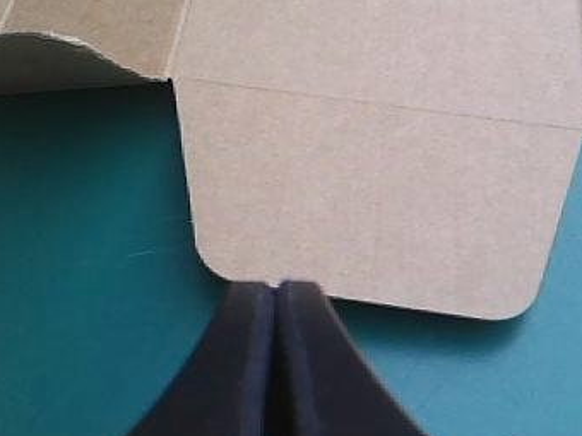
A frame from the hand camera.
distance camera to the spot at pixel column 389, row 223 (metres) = 0.305
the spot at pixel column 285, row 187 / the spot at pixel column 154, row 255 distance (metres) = 0.053
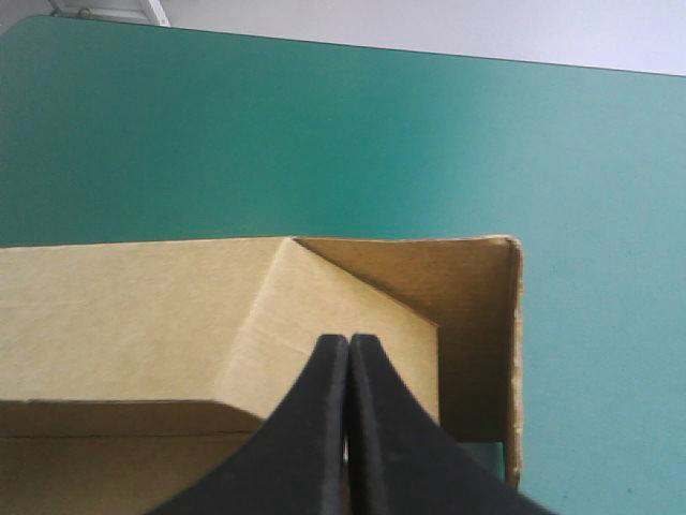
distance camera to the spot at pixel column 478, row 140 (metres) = 0.501
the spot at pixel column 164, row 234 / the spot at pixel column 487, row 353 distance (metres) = 0.321
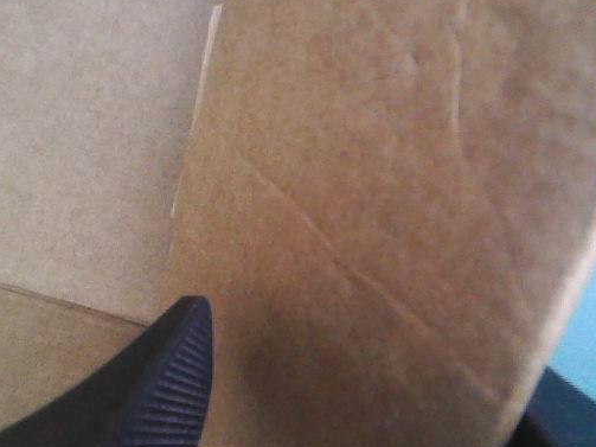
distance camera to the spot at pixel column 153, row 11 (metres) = 0.189
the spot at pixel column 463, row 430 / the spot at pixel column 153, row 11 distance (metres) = 0.159
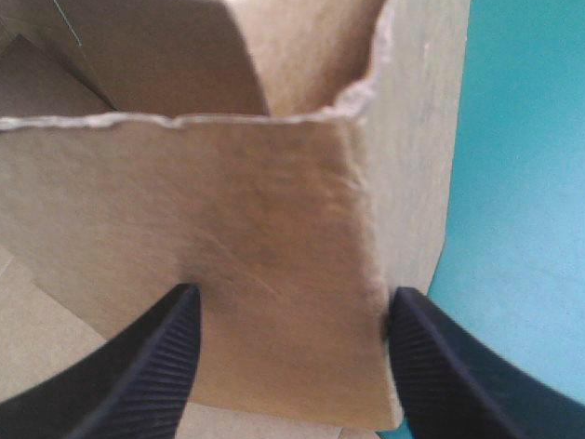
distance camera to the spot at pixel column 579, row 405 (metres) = 0.072
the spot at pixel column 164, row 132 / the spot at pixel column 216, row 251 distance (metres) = 0.037
